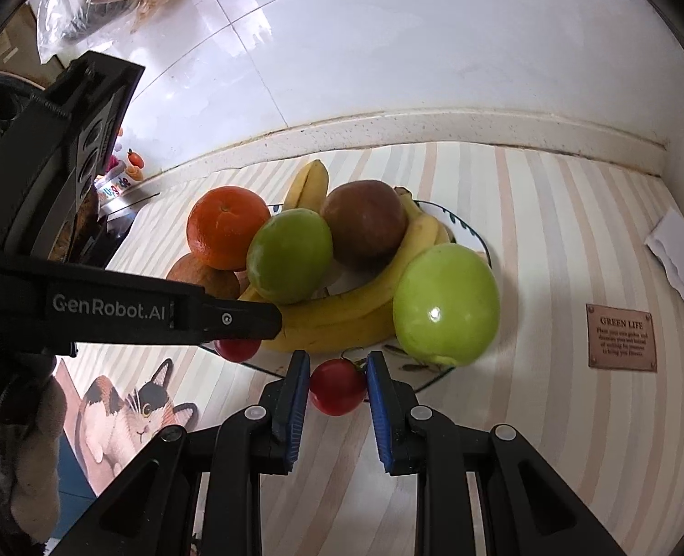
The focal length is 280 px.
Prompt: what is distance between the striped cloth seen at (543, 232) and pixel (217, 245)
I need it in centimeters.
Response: Estimated: 25.6 centimeters.

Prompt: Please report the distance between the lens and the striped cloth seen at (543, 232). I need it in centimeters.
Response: About 19.3 centimeters from the camera.

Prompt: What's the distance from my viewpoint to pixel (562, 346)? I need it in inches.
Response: 5.6 inches or so.

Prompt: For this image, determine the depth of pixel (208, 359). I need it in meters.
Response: 0.230 meters or so.

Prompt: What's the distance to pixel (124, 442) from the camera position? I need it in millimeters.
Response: Roughly 199 millimeters.

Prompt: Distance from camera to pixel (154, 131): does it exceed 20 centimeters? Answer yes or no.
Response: Yes

